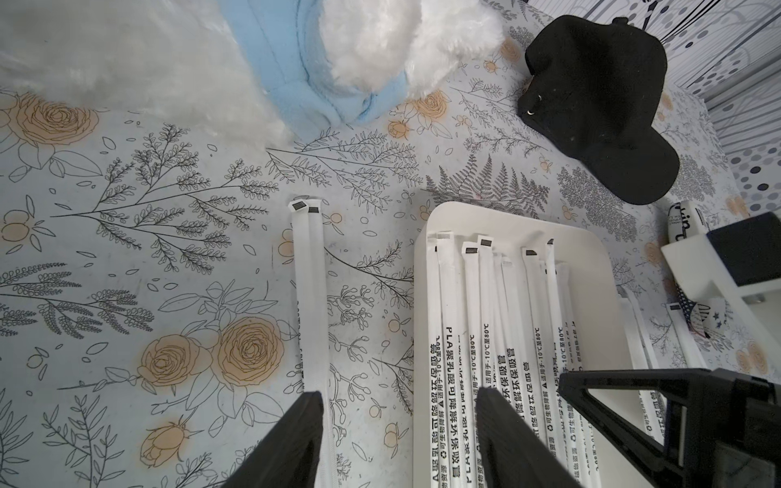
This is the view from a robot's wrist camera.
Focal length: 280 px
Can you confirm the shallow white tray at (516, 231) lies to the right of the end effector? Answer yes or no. yes
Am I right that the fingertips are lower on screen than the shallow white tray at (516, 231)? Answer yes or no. Yes.
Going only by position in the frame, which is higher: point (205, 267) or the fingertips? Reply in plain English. Point (205, 267) is higher in the frame.
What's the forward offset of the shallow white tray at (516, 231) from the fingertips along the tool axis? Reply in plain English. For the fingertips to be even with the shallow white tray at (516, 231), the arm must advance 16.1 centimetres.
